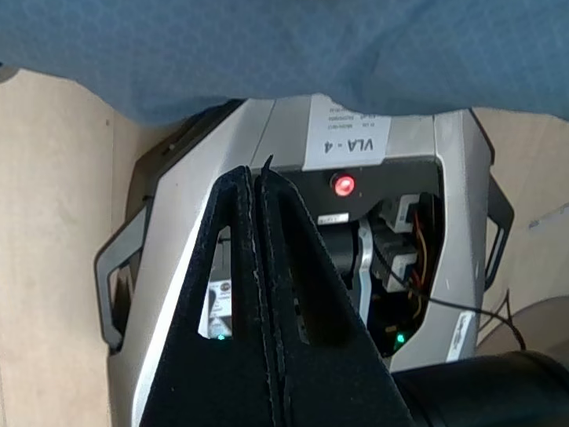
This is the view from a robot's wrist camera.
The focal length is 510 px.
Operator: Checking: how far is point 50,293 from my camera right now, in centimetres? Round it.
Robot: The camera is separated from point 50,293 by 83 centimetres.
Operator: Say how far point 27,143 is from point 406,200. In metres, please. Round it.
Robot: The Euclidean distance from point 27,143 to point 406,200 measures 0.56 metres.
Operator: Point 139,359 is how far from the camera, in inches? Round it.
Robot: Measured from the camera, point 139,359 is 25 inches away.
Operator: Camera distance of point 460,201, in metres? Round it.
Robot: In camera coordinates, point 460,201 has a depth of 0.70 metres.
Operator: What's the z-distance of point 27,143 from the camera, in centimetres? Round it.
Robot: Relative to the camera, point 27,143 sits at a depth of 70 centimetres.
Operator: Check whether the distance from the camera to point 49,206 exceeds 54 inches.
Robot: Nope
